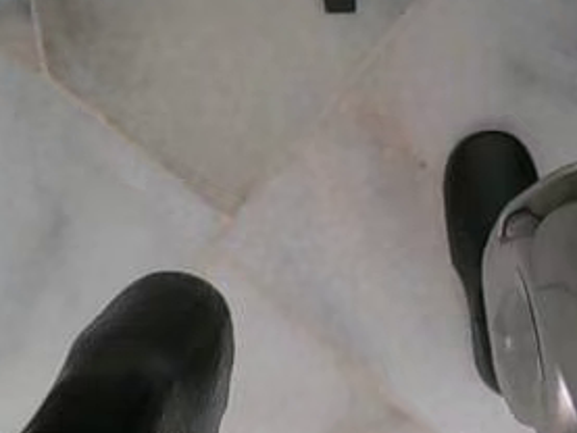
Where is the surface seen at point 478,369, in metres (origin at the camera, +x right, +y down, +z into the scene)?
(0.140, 0.112, 0.595)

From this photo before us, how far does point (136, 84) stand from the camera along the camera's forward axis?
0.609 m

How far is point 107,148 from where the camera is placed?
616mm

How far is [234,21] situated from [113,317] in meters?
0.524

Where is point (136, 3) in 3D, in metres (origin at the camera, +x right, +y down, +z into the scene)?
(-0.102, -0.146, 0.604)

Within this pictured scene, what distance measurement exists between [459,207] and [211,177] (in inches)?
6.97

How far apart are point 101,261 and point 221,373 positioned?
53.7cm

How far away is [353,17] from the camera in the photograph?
0.588 metres

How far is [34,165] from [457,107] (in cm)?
30.3

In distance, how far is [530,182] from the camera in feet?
1.885

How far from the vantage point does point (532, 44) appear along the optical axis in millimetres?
574

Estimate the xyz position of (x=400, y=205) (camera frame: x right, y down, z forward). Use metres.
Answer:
(0.082, -0.008, 0.594)

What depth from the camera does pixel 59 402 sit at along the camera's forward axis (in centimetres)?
7.5

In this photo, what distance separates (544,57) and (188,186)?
10.48 inches

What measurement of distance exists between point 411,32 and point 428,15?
0.016 metres

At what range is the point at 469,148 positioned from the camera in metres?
0.581

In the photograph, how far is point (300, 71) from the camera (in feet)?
1.950

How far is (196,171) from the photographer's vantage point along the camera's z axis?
2.000ft
